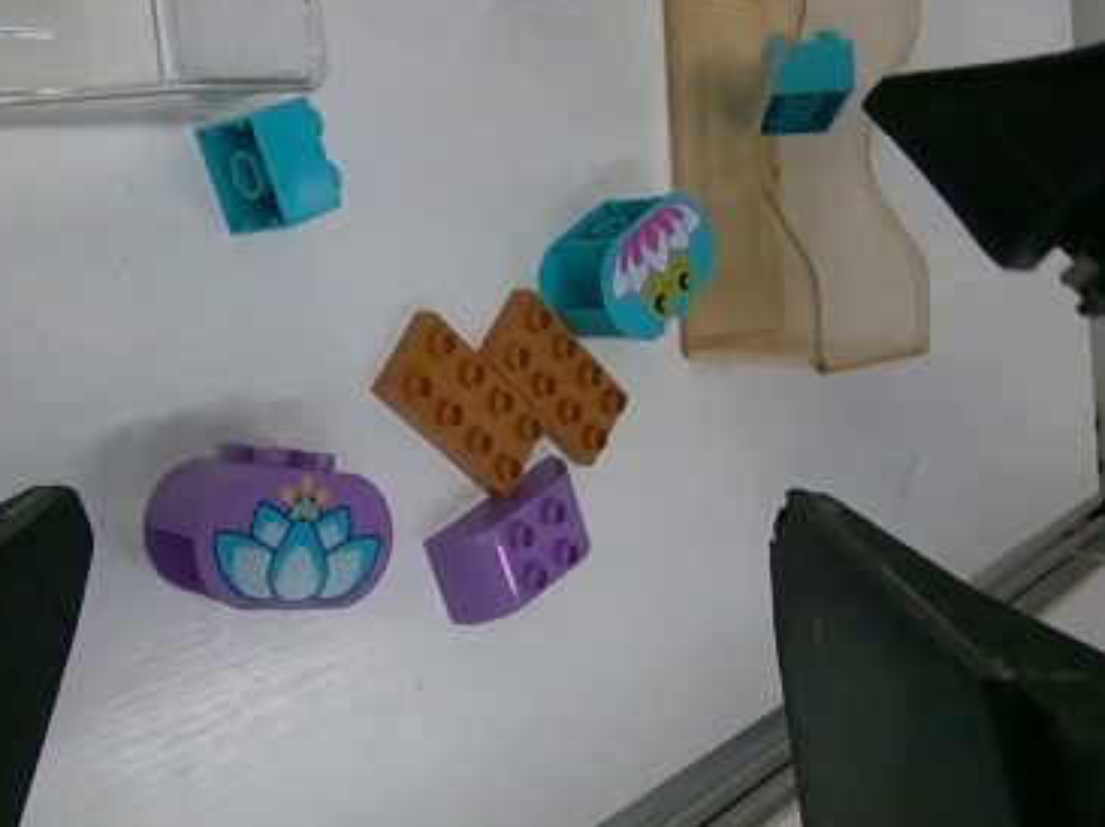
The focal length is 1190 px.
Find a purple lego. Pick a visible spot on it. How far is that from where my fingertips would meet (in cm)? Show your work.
Where the fingertips would meet: at (398, 521), depth ≈ 14.9 cm
Purple lego: at (249, 526), depth ≈ 31.1 cm
Ahead = object depth - fingertip depth = 31.1 - 14.9 = 16.2 cm
Right of the fingertips ≈ -4.6 cm
Down from the fingertips ≈ 2.0 cm
Total distance = √(ahead² + right² + down²) = √(16.2² + (-4.6)² + 2.0²) = 17.0 cm
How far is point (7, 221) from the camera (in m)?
0.298
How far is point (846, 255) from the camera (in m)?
0.529
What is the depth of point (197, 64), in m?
0.331
